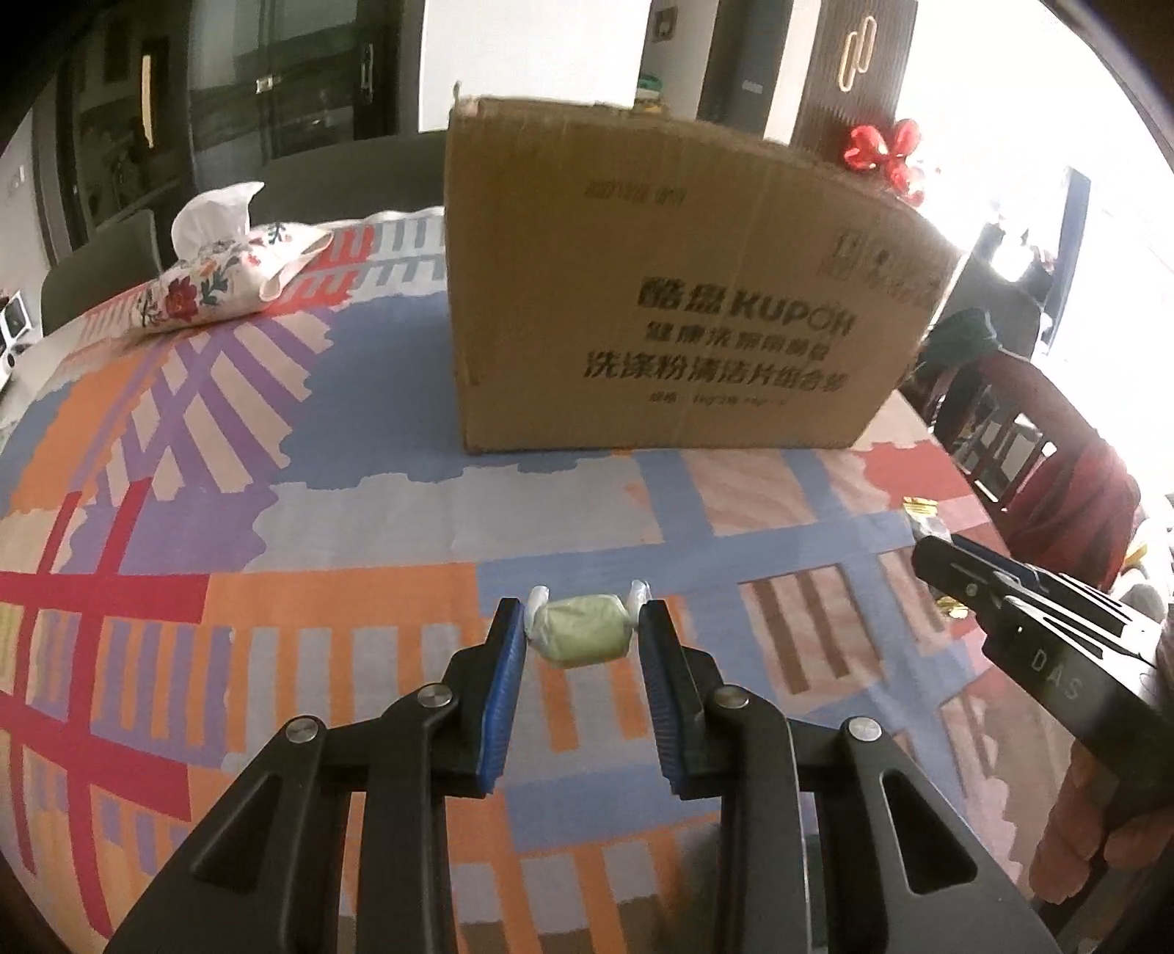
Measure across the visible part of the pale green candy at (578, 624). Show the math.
Physical span ≈ 1.8 cm
Endpoints: (574, 597), (586, 665)
Span in pixels = sqrt((586 - 574)^2 + (665 - 597)^2) = 69 px
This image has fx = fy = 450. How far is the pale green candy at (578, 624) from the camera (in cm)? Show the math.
Depth = focal length * physical span / span in pixels = 450 * 1.8 / 69 = 11.7 cm
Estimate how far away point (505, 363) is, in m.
0.165
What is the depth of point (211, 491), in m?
0.174
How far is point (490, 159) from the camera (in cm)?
10.1
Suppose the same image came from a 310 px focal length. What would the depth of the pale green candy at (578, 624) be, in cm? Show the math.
Depth = focal length * physical span / span in pixels = 310 * 1.8 / 69 = 8.1 cm
